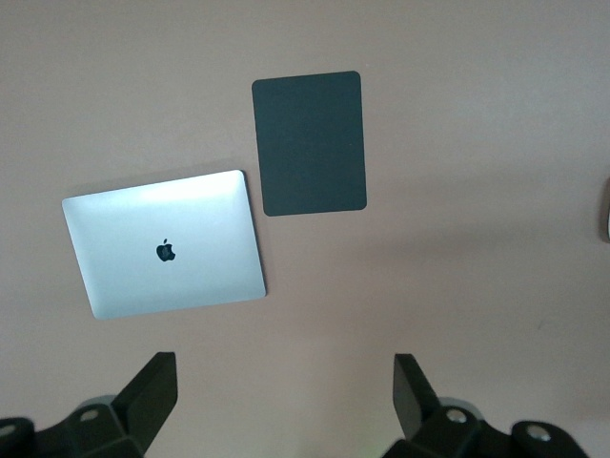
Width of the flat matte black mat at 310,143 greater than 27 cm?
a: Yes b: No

b

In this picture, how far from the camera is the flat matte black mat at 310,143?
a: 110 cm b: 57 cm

b

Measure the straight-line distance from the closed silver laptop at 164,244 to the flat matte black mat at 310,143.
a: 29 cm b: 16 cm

a

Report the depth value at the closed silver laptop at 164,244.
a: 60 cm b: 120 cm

a

